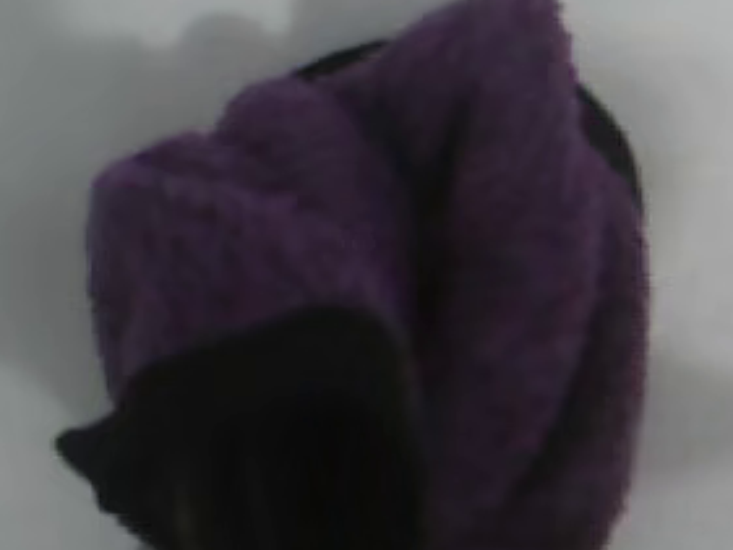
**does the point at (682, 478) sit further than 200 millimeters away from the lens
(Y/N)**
N.

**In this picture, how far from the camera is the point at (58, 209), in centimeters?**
13.7 centimeters.

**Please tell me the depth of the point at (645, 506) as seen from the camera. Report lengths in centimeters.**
13.5 centimeters.

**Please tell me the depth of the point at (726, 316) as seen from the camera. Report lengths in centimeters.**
13.4 centimeters.

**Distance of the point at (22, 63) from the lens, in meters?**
0.136 meters.

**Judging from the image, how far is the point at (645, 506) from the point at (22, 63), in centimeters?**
7.7 centimeters.

